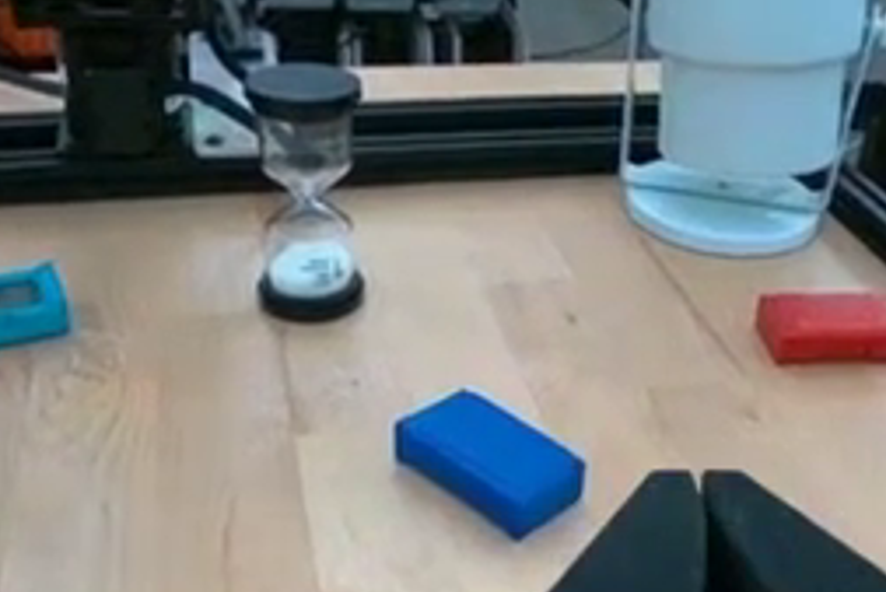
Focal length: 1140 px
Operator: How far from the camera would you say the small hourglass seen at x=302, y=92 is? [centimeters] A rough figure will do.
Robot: I'd say 45cm.
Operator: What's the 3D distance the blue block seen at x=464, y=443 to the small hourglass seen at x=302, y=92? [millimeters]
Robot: Somewhere around 159mm.
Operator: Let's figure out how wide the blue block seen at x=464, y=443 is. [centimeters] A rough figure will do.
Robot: About 4cm, judging by the image.
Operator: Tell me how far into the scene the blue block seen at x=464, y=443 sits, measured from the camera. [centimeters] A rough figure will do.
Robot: It's about 40cm away.
